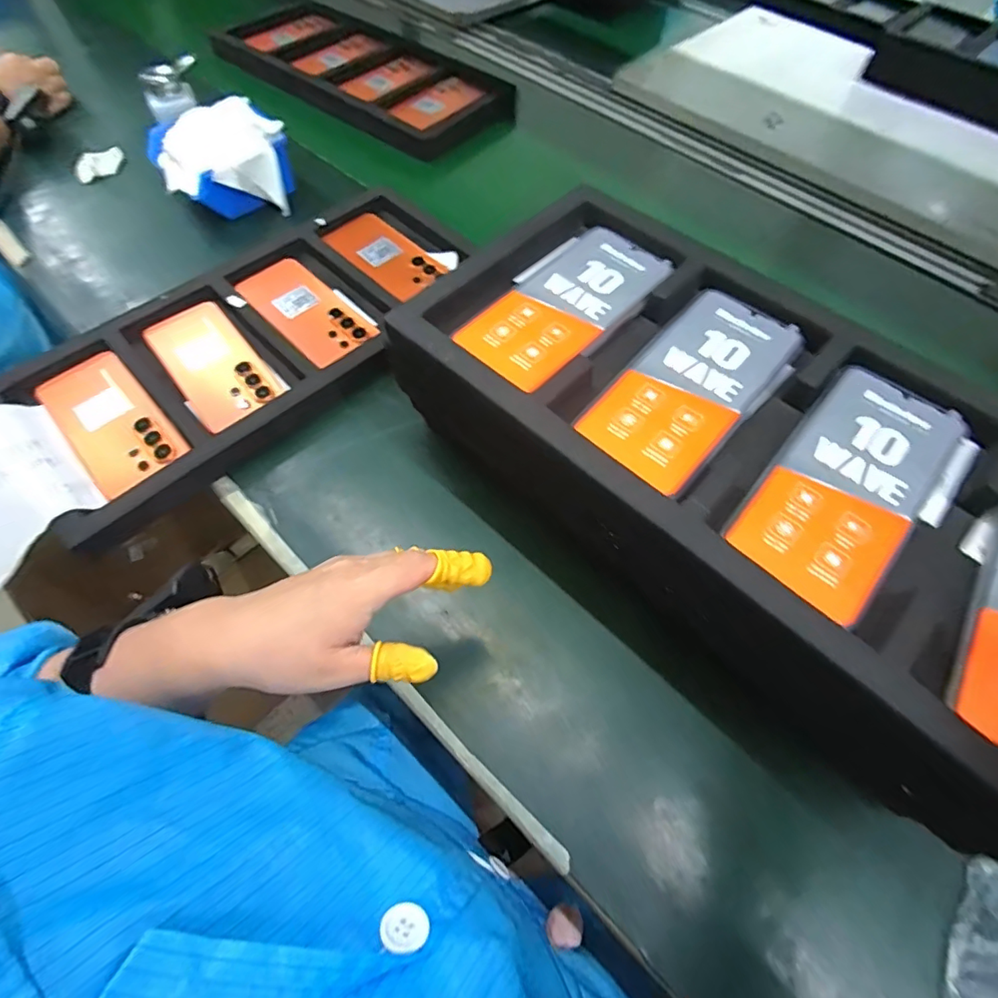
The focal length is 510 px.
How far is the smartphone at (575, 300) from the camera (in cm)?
38.0
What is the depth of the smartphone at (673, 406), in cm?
34.0
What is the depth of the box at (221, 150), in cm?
65.0
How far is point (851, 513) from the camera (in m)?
0.297
